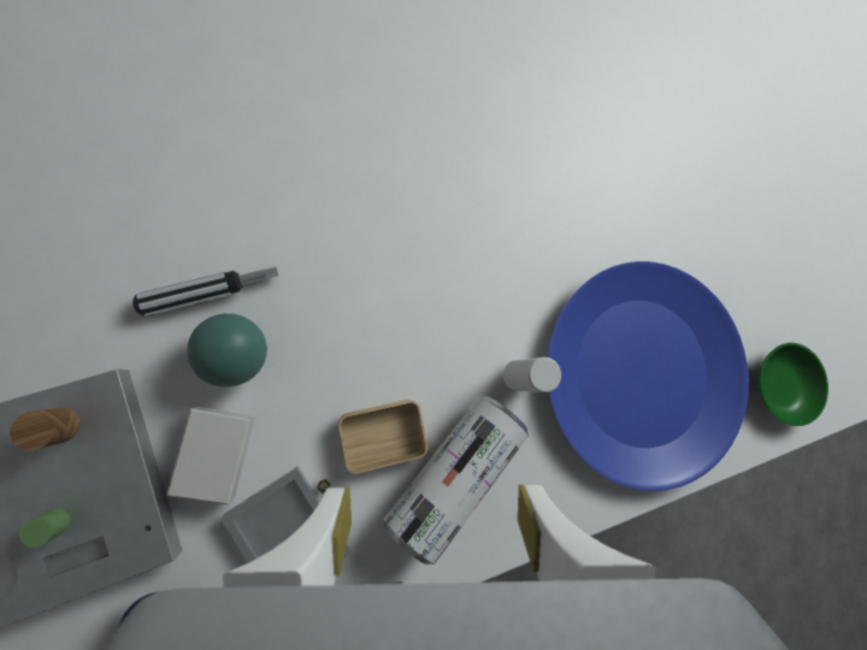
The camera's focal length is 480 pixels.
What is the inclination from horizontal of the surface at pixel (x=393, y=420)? 0°
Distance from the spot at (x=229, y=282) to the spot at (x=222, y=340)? 62 mm
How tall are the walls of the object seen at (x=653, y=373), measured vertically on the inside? 14 mm
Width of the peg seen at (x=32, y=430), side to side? 25 mm
